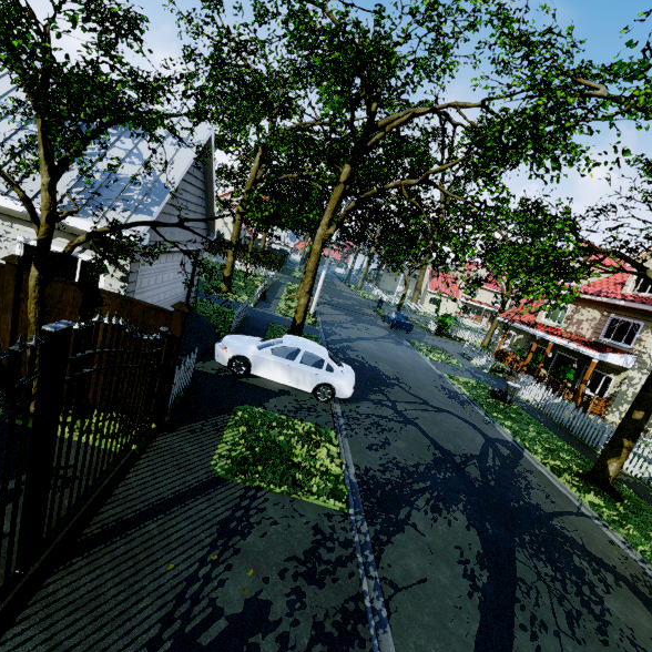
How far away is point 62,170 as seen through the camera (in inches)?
220

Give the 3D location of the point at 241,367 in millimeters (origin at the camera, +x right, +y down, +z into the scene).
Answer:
(-2599, 1284, 10685)

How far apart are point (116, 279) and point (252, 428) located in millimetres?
4716

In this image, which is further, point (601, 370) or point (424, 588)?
point (601, 370)

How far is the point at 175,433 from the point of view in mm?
7127

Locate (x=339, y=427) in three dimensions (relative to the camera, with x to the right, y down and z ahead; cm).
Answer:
(37, 288, 993)

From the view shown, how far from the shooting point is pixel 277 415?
30.3 ft

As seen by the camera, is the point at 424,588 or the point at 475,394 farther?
the point at 475,394

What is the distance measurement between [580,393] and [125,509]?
20542 mm

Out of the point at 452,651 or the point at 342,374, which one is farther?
the point at 342,374

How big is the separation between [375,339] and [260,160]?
42.1ft

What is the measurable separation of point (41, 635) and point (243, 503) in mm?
2902

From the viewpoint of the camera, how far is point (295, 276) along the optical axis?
49060 millimetres

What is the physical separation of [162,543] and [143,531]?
0.33m

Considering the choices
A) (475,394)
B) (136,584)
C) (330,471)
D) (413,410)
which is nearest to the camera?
(136,584)

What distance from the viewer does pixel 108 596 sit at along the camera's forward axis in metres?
3.87

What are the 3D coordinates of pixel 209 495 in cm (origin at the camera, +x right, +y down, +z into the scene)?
(-197, 284, 580)

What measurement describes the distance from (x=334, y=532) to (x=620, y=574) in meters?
6.30

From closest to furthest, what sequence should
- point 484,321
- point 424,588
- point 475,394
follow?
point 424,588, point 475,394, point 484,321

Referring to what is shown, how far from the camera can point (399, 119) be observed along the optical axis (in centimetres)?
1393

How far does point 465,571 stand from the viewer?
20.1ft

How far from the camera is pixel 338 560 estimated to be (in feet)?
18.0

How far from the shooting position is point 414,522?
6.94 metres
